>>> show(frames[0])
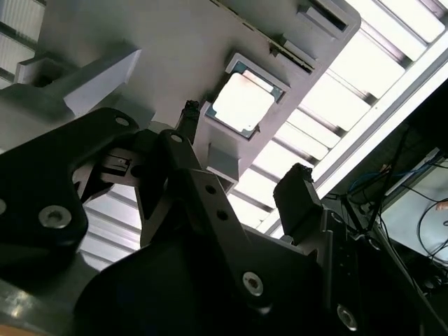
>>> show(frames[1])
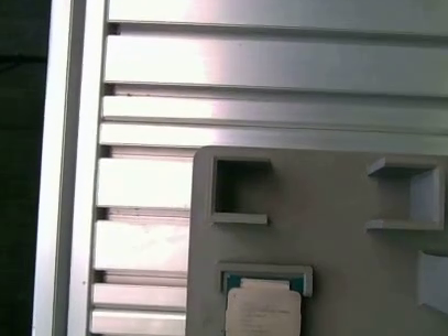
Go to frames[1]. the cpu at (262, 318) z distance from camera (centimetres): 24.5
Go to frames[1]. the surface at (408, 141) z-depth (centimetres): 27.3
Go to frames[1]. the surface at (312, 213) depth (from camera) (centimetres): 26.5
